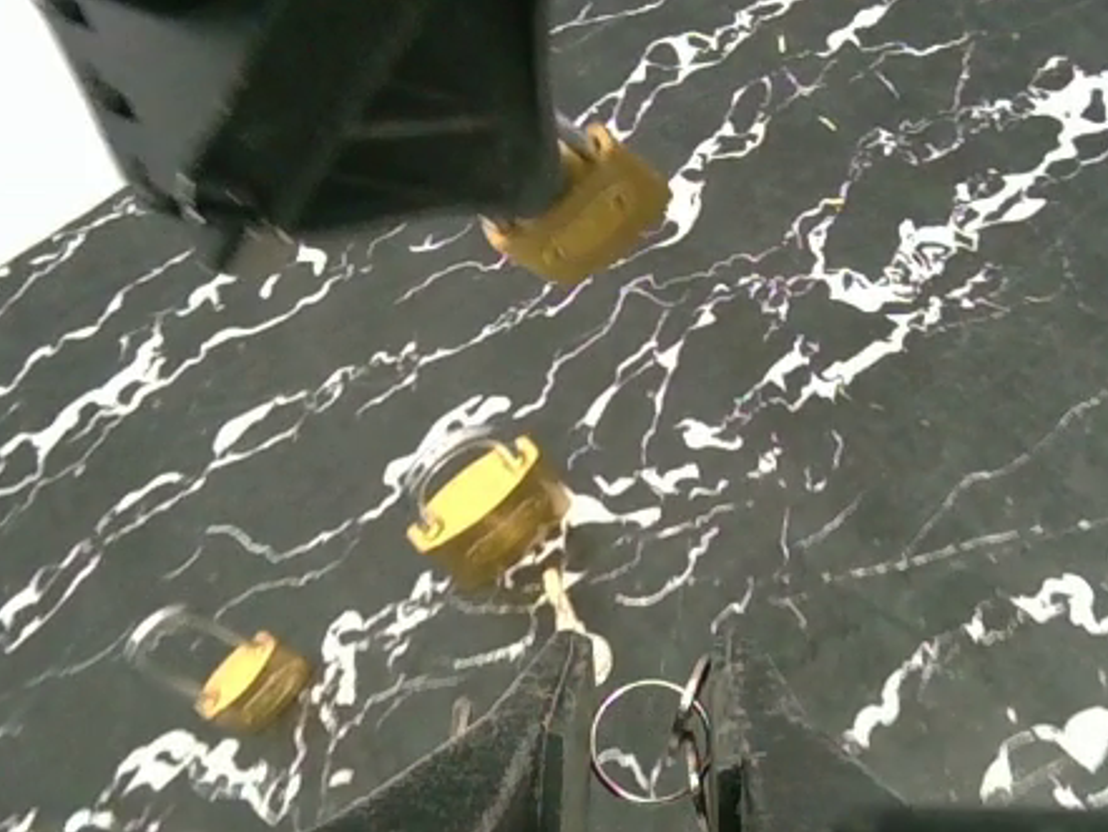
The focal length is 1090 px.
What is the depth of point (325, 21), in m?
0.137
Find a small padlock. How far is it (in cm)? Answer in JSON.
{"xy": [239, 692], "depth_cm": 33.7}
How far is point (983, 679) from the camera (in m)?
0.329
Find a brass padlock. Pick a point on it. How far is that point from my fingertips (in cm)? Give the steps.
Where the fingertips would meet: pixel (652, 655), depth ≈ 14.9 cm
Brass padlock: pixel (586, 232), depth ≈ 25.2 cm
Forward = object depth − fingertip depth = 25.2 − 14.9 = 10.3 cm
Right of the fingertips ≈ -2.1 cm
Down from the fingertips ≈ -8.5 cm
Total distance = √(forward² + right² + down²) = √(10.3² + (-2.1)² + (-8.5)²) = 13.5 cm
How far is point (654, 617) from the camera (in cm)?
35.4
